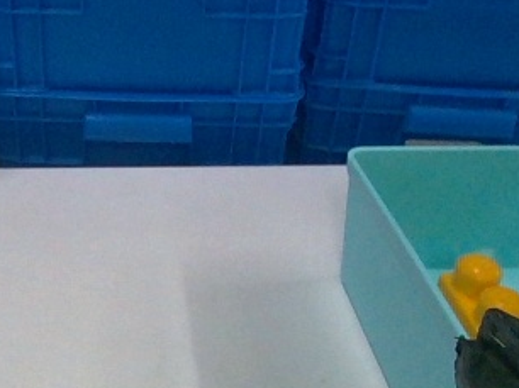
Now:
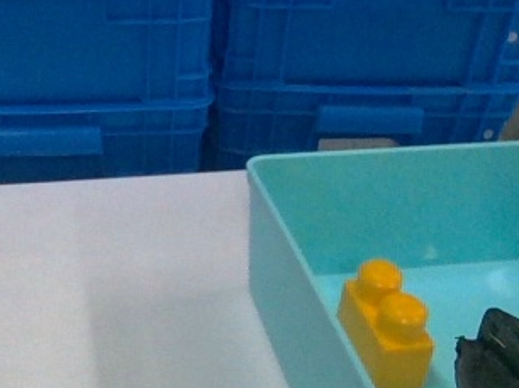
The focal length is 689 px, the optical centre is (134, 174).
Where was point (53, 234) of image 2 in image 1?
[146, 216]
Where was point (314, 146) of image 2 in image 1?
[400, 146]
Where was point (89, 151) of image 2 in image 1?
[179, 140]
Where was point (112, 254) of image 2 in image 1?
[205, 238]
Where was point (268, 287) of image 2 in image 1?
[365, 275]
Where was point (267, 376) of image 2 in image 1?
[360, 361]
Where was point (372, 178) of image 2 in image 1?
[471, 175]
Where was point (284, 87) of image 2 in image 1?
[374, 85]
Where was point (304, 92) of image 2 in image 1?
[394, 91]
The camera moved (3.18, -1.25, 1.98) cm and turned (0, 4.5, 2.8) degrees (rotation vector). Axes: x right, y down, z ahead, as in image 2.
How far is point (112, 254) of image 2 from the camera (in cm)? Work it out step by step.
Same point in image 1: (205, 238)
Lens distortion: small
Corrected for the turn = (205, 238) rotated by (0, -4.5, -2.8) degrees = (154, 235)
Parallax in x = 154 − 112 = 42 px
Pixels from centre = 154 − 134 = 20 px
Depth = (focal length × move right − pixels from centre × move ahead) ÷ parallax = (689 × 3.18 − 20 × 1.98) ÷ 42 = (2191.02 − 39.6) ÷ 42 = 2151.42 ÷ 42 = 51.2 cm
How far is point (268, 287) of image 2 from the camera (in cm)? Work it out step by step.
Same point in image 1: (365, 275)
Lens distortion: small
Corrected for the turn = (365, 275) rotated by (0, -4.5, -2.8) degrees = (311, 263)
Parallax in x = 311 − 268 = 43 px
Pixels from centre = 311 − 134 = 177 px
Depth = (focal length × move right − pixels from centre × move ahead) ÷ parallax = (689 × 3.18 − 177 × 1.98) ÷ 43 = (2191.02 − 350.46) ÷ 43 = 1840.56 ÷ 43 = 42.8 cm
